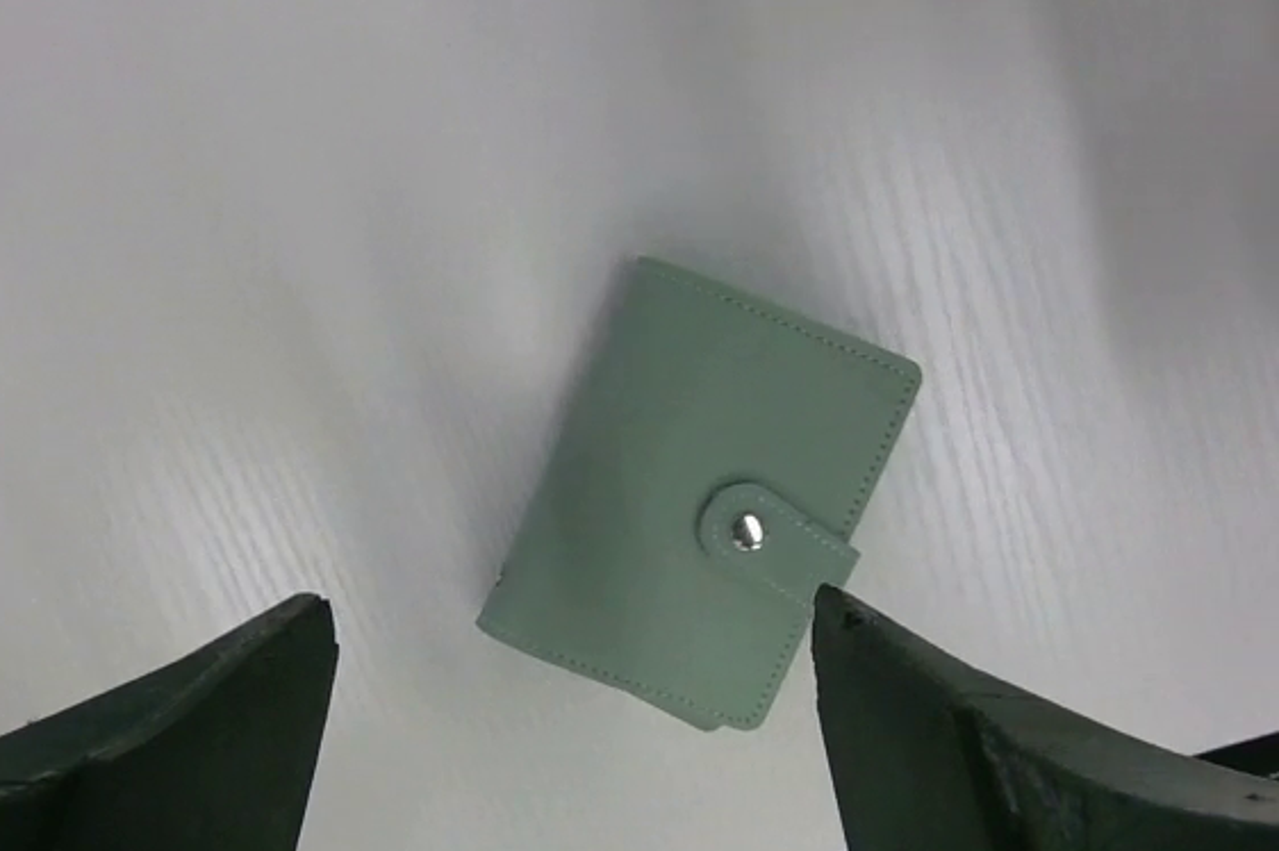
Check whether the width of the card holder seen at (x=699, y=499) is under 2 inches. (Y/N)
N
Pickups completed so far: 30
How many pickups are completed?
30 pickups
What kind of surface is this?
A pale surface with faint wood grain
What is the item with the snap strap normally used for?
Holding cards or small papers
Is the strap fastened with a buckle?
No, with a round metal snap
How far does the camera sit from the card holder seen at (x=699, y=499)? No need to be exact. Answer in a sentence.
The estimated depth of the card holder seen at (x=699, y=499) from the camera is 9 inches.
